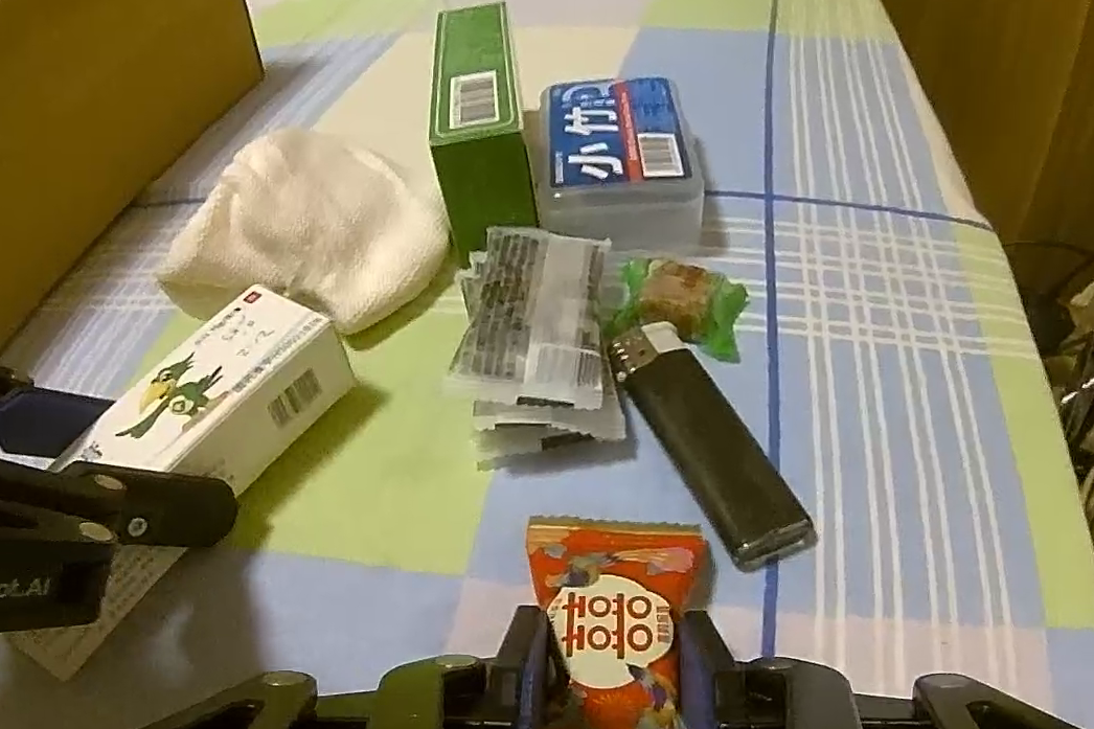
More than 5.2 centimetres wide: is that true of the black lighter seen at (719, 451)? nope
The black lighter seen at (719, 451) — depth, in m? 0.204 metres
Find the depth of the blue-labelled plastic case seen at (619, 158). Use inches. 10.2 inches
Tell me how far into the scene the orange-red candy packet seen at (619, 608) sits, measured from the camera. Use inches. 5.7 inches
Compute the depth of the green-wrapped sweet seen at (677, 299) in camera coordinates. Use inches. 9.3 inches
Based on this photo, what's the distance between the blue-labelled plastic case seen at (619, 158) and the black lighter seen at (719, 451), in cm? 11.8 centimetres
